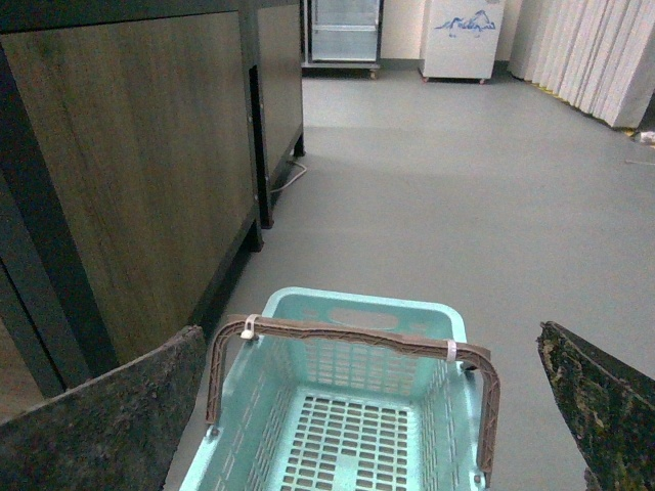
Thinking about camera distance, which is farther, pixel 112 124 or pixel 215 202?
pixel 215 202

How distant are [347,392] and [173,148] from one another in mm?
473

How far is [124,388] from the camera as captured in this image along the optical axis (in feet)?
0.234

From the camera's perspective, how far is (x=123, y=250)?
471 mm

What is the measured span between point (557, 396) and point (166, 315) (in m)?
0.575

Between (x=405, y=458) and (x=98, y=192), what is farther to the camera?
(x=405, y=458)

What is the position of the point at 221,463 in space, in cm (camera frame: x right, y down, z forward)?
(-11.0, 22.3, 42.5)

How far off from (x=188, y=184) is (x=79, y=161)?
0.876 feet

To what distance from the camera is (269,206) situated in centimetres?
117.7

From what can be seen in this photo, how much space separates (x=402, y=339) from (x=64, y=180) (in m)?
0.342

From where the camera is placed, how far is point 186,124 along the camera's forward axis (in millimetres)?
639

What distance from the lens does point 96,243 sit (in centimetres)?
41.9

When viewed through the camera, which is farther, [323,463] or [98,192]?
[323,463]

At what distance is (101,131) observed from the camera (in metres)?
0.423

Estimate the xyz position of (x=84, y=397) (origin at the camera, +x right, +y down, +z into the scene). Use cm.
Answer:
(-3.8, 2.3, 6.4)

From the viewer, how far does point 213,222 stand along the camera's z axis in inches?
30.18

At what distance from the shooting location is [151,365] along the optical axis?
0.078 metres
